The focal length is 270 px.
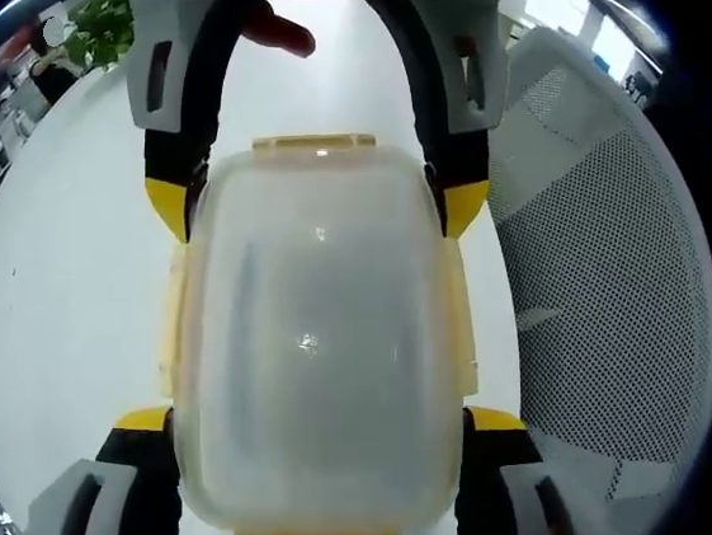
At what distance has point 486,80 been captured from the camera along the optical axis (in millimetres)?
74

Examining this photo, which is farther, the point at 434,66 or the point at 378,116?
the point at 378,116

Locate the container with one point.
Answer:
(316, 346)

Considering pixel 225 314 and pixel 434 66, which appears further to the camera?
pixel 225 314

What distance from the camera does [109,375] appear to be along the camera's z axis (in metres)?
0.127

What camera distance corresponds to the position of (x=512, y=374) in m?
0.158

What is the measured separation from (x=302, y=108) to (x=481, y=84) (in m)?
0.216

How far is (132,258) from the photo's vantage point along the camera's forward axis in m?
0.165

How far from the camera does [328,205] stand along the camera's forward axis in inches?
6.30

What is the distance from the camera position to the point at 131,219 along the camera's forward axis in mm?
178

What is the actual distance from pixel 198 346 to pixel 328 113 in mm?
238

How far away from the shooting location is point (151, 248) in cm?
17.0

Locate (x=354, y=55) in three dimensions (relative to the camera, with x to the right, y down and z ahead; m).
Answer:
(0.008, -0.316, 0.309)

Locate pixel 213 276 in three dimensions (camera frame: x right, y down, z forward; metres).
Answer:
(-0.080, 0.004, 0.138)

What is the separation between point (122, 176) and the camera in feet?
0.649

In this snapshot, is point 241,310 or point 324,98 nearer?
point 241,310

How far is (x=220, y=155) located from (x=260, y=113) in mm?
69

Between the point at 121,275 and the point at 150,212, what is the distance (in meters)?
0.061
